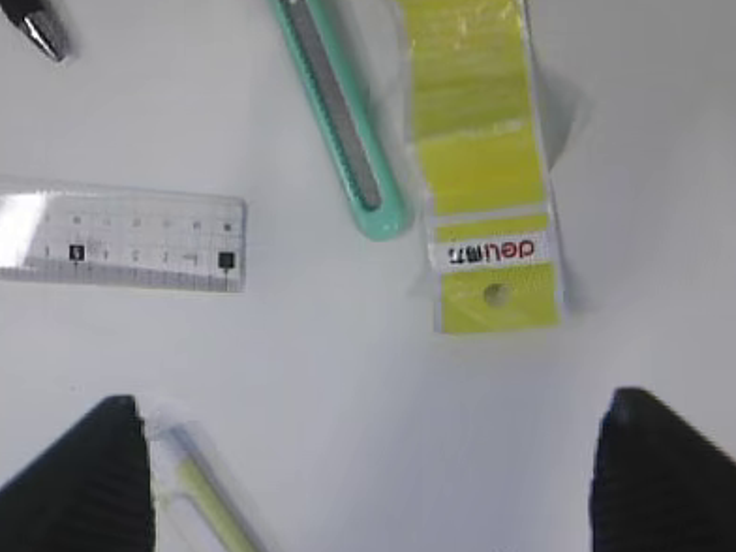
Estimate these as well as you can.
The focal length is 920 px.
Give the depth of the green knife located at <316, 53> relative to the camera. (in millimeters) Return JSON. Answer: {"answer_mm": 274}
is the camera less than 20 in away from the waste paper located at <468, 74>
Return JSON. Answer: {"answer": true}
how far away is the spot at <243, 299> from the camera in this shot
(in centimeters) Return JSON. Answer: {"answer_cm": 29.5}
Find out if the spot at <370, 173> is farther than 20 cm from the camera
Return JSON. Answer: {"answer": true}
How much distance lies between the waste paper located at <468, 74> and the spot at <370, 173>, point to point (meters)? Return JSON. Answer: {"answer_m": 0.041}
